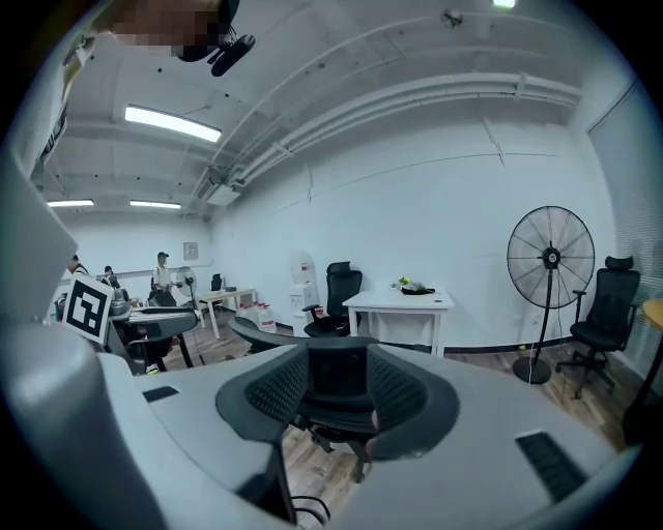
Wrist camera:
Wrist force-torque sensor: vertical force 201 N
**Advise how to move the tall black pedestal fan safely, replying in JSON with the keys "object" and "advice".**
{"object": "pedestal fan", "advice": "Switch it off and unplug it, then hold it by the pole and keep it upright, without pushing on the wire cage."}

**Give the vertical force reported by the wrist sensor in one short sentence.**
The vertical force is 201 N.

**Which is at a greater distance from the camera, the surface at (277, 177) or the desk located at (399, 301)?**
the surface at (277, 177)

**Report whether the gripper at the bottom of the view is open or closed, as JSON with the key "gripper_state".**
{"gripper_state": "open"}

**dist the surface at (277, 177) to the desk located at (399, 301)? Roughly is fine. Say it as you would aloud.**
ten feet

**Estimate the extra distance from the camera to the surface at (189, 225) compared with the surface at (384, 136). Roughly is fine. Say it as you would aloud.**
eight feet

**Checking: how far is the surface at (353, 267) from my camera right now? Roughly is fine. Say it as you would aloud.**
seven feet

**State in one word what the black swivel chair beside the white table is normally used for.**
Sitting

